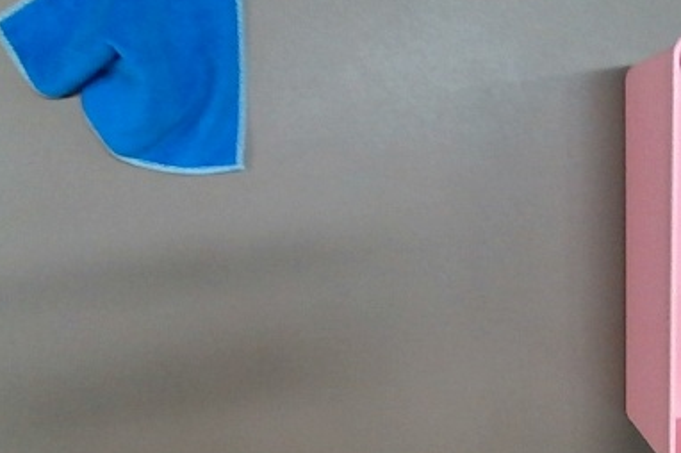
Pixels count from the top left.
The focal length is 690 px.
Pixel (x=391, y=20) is 0.0 cm above the tabletop.
